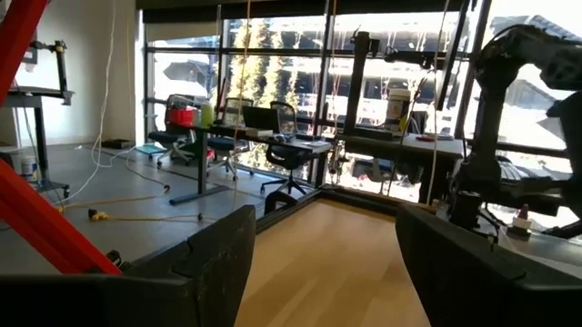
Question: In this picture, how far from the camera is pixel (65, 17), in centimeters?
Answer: 329.7 centimeters

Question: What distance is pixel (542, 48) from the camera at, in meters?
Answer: 0.495 meters

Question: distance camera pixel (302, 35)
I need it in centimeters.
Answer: 300.2 centimeters

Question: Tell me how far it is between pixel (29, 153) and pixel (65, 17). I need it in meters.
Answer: 1.634 meters

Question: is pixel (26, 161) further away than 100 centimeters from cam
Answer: Yes

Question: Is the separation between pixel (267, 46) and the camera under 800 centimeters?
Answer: Yes

